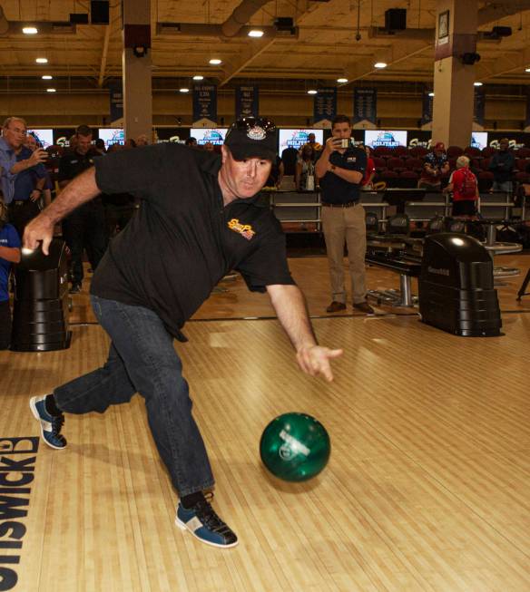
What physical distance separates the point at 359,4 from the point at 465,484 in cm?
1749

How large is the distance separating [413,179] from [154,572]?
12439mm

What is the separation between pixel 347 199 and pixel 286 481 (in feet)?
13.6

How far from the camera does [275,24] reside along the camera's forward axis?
698 inches

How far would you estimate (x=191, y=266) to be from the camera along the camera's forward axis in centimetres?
273

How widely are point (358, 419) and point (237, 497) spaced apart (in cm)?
117

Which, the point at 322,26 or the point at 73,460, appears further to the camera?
the point at 322,26

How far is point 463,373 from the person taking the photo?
16.6 ft

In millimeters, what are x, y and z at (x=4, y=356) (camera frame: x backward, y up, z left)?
(-5410, -415, 1780)

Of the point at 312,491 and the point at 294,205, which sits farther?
the point at 294,205

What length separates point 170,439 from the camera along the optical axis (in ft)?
8.69

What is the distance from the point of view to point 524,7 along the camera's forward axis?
1662 centimetres

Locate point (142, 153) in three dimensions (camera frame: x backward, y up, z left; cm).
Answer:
(-272, 49, 42)

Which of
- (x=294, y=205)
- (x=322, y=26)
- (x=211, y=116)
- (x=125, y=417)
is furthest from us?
(x=211, y=116)

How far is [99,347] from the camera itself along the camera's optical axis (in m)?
5.73

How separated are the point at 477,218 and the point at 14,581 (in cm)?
888

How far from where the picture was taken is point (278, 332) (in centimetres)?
634

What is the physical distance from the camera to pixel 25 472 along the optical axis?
3.32 m

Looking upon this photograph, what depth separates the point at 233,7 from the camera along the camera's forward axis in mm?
19625

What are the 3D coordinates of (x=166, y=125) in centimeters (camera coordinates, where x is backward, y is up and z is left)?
(-3130, 673, 388)

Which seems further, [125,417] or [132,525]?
[125,417]

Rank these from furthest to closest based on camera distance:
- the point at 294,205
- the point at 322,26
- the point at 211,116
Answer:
the point at 211,116
the point at 322,26
the point at 294,205

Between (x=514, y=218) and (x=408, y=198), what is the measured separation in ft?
6.73
